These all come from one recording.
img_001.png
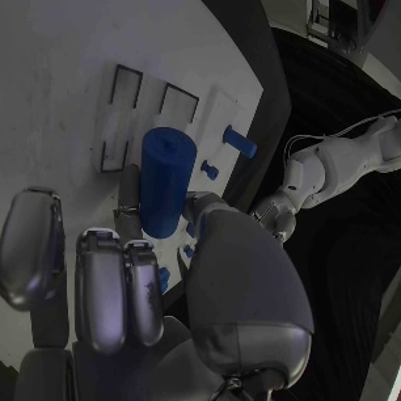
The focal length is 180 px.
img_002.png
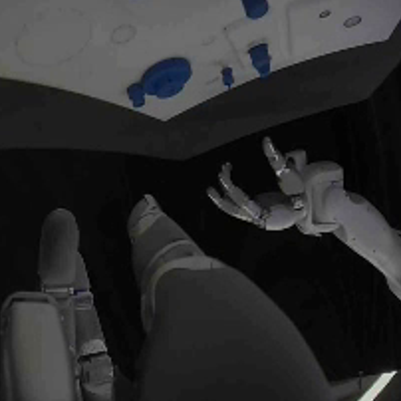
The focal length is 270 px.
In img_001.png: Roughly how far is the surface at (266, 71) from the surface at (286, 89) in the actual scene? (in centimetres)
20.6cm
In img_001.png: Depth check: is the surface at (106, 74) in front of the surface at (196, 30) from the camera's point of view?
yes
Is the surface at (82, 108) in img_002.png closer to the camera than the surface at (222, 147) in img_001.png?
no
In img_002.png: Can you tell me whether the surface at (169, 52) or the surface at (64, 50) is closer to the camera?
the surface at (64, 50)
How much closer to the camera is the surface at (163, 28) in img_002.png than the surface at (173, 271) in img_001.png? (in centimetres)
9.4cm
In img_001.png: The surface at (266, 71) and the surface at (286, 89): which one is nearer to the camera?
the surface at (266, 71)
